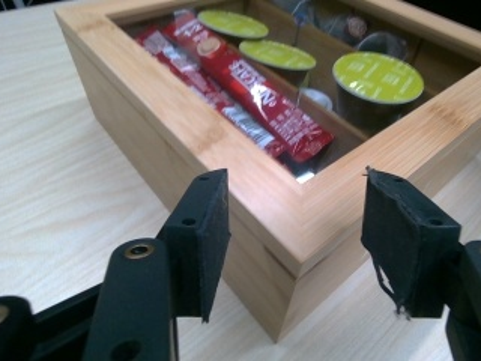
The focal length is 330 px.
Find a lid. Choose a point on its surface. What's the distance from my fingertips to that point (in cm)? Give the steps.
Where the fingertips would meet: pixel (298, 202), depth ≈ 11.4 cm
Lid: pixel (375, 77), depth ≈ 18.9 cm
Ahead = object depth − fingertip depth = 18.9 − 11.4 = 7.5 cm
Right of the fingertips ≈ 5.1 cm
Down from the fingertips ≈ -6.7 cm
Total distance = √(ahead² + right² + down²) = √(7.5² + 5.1² + (-6.7)²) = 11.3 cm
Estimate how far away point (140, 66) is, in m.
0.171
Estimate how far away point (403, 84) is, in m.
0.186
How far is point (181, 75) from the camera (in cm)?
19.8
